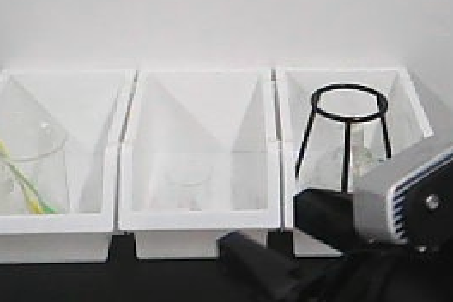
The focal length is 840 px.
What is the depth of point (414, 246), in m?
0.319
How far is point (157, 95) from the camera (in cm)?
98.4
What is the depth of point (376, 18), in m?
0.968
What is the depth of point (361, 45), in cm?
98.2
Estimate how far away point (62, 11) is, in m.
0.949
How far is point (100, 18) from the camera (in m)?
0.958
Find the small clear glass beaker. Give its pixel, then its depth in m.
(187, 196), 0.922 m
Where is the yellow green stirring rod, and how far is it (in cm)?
(38, 205), 90.1 cm
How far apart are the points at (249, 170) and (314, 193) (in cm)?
8.7
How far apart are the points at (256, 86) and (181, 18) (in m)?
0.119
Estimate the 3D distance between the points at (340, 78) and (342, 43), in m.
0.040
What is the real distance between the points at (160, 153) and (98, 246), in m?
0.207
